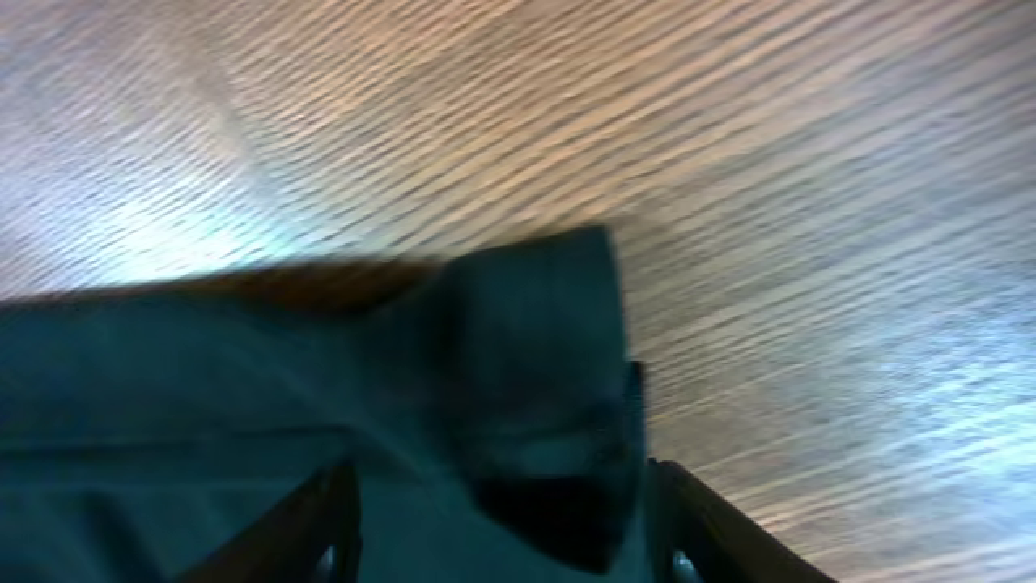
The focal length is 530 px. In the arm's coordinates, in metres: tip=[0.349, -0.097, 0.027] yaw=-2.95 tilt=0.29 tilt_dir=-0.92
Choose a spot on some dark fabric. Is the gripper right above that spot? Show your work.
Dark fabric: pixel (185, 399)
Where the gripper would land: (531, 409)
Offset right in the picture ≈ -0.100 m
Offset up in the picture ≈ -0.006 m
Picture right, in the arm's axes = (cos(yaw), sin(yaw)) = (cos(-2.95), sin(-2.95)) = (-0.982, -0.190)
Picture up, in the arm's axes = (-sin(yaw), cos(yaw)) = (0.190, -0.982)
Move = offset right × picture right + offset up × picture up = -0.100 × (-0.982, -0.190) + (-0.006) × (0.190, -0.982) = (0.097, 0.025) m
Target = tip + move = (0.349, -0.097) + (0.097, 0.025) = (0.446, -0.072) m
Distance to move = √(0.097² + 0.025²) = 0.100 m
Lined up (within 0.02 m)? 0.100 ≥ 0.02, so no
